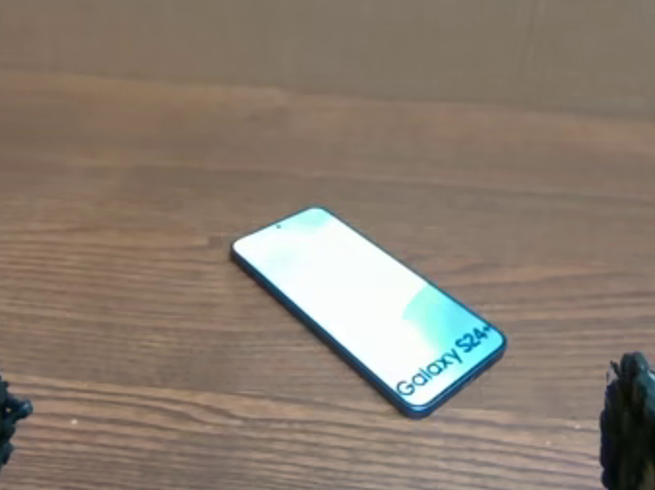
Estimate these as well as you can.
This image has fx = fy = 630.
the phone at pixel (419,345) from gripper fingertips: 9.5 in
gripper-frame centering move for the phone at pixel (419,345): right 2.1 in, then down 5.9 in
